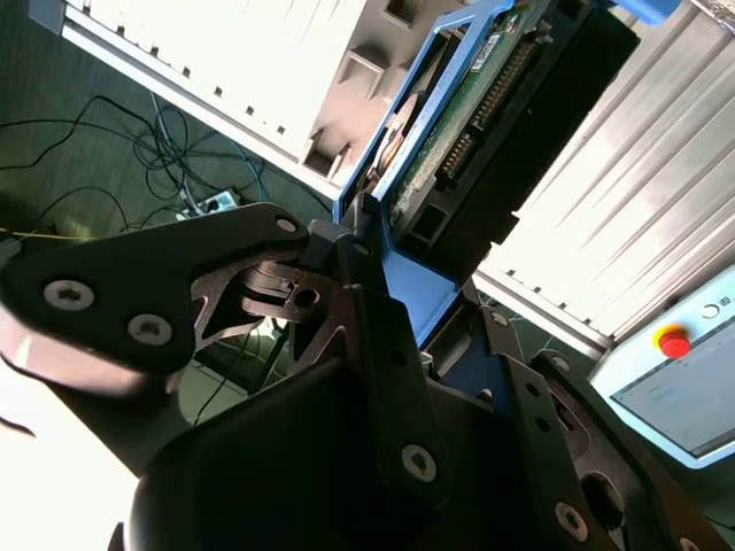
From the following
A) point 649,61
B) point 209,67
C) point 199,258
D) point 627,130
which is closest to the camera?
point 199,258

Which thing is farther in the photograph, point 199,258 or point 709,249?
point 709,249

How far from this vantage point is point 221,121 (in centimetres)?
52.0

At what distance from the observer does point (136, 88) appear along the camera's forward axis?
139.4cm

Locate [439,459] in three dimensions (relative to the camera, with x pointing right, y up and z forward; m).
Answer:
(0.011, -0.029, 0.070)

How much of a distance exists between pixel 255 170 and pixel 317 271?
56.46 inches

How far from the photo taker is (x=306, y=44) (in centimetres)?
46.5

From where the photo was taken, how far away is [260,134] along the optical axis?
1.713ft

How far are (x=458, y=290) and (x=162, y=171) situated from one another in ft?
5.220

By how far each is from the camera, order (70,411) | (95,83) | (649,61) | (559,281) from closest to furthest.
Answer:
(70,411)
(649,61)
(559,281)
(95,83)

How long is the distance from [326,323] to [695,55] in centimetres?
48.9

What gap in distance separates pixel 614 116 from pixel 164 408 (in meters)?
0.505

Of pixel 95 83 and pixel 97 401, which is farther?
pixel 95 83

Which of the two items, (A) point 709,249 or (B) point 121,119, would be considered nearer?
(A) point 709,249

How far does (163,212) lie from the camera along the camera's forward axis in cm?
159.1

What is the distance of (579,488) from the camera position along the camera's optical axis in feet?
0.260

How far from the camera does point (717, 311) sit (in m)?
0.492

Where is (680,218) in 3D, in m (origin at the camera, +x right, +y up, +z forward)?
(0.341, 0.059, 0.489)

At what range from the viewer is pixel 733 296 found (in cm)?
48.1

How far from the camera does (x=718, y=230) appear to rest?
48.8cm

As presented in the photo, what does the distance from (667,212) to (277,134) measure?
0.439m

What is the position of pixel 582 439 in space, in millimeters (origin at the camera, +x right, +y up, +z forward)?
(52, -40, 108)

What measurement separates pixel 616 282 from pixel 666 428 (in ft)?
0.724
